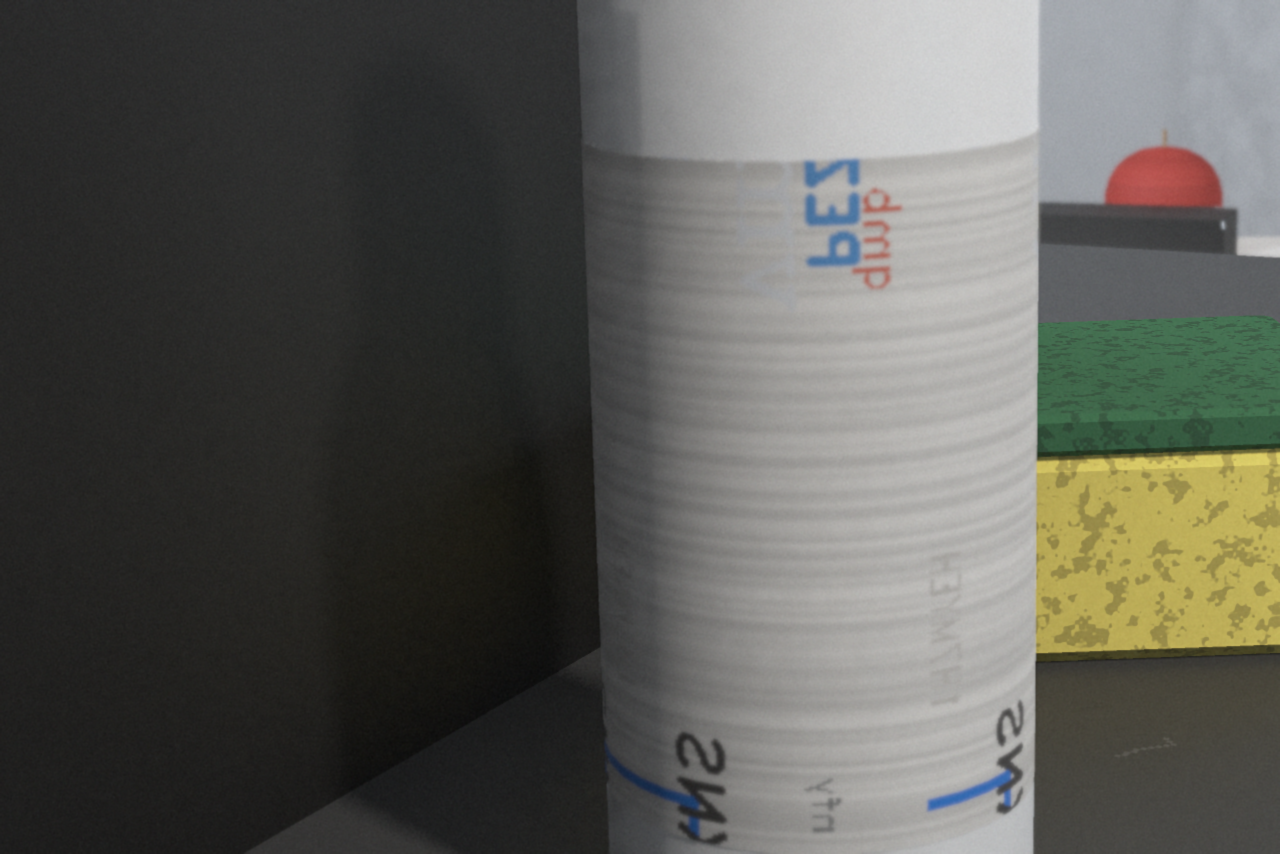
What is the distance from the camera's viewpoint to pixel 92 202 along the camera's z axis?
0.257 m

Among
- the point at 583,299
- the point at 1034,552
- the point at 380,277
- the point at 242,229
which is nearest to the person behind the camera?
the point at 1034,552

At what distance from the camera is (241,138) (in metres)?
0.277

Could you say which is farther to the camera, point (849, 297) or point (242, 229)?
point (242, 229)

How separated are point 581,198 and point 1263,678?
4.56 inches

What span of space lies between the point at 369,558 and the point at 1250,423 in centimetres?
12.3

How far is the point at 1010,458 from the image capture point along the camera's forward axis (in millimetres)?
248

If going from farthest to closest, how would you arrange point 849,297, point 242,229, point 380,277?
point 380,277 > point 242,229 > point 849,297

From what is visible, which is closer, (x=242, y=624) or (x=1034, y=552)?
(x=1034, y=552)

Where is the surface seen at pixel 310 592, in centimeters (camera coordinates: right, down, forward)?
(-4.0, 2.0, 29.6)

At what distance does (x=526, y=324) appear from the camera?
333mm

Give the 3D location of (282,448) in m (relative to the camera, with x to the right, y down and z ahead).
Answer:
(-0.042, 0.003, 0.289)

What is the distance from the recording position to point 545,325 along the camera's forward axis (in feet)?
1.106

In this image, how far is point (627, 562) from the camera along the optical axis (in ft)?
0.827

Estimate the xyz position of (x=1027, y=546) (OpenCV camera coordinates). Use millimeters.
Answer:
(40, 12, 254)

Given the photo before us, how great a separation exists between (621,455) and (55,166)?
6.6 centimetres

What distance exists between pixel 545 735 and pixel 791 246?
0.367 ft

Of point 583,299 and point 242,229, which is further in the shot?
point 583,299

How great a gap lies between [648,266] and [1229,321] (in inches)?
7.06

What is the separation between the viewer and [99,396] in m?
0.261

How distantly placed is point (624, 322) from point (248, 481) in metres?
0.061

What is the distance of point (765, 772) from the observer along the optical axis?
24.7 cm

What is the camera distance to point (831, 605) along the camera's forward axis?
24.1 cm
